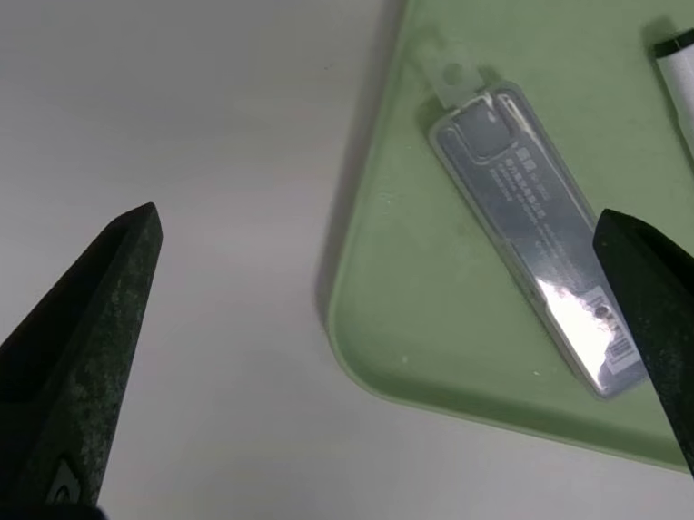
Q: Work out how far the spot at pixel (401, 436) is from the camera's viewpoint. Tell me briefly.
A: Estimated at 251 mm.
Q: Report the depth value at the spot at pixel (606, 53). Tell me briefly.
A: The camera is 218 mm from the spot at pixel (606, 53).
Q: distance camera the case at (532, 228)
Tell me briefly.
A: The camera is 216 mm from the case at (532, 228).
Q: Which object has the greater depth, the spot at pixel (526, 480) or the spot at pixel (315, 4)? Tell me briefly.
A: The spot at pixel (526, 480) sits farther back.
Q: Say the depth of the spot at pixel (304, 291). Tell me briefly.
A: The camera is 238 mm from the spot at pixel (304, 291).
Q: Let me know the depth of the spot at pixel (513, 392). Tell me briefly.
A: Somewhere near 246 mm.
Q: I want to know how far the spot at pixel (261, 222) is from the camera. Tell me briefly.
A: 232 mm.
